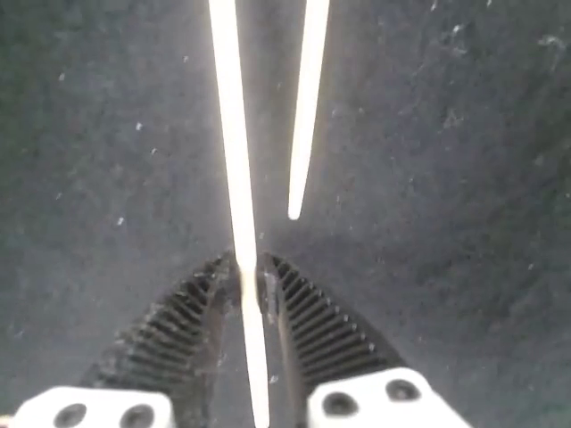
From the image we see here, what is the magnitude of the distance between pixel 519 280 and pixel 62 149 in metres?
0.163

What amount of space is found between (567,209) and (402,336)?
74 millimetres

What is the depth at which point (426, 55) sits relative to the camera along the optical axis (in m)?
0.113

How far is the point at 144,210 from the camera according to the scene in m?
0.137

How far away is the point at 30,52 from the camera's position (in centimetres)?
11.4

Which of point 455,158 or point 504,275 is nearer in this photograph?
point 455,158

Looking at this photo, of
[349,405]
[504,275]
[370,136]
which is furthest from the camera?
[504,275]

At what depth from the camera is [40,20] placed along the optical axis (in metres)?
0.110

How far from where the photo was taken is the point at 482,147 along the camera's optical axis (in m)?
0.126

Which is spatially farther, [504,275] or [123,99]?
[504,275]

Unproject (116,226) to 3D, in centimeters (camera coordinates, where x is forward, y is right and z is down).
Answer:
(14.0, -5.6, 0.6)

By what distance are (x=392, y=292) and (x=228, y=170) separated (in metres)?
0.076

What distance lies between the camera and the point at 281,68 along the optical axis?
0.115m

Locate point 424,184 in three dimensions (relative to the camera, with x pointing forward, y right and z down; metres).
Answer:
(0.132, 0.047, -0.008)

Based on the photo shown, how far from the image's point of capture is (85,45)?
0.113 metres

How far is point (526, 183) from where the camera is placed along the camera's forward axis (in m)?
0.131

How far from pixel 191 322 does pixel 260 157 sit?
0.180 ft

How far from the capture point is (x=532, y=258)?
144mm

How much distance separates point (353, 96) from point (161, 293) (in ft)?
0.326

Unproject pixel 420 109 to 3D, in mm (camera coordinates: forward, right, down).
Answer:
(120, 41, -29)

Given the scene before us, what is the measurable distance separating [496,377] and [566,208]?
0.266 feet

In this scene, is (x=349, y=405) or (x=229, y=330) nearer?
(x=349, y=405)

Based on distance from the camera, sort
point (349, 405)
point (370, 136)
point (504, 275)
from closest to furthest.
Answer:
point (349, 405) < point (370, 136) < point (504, 275)
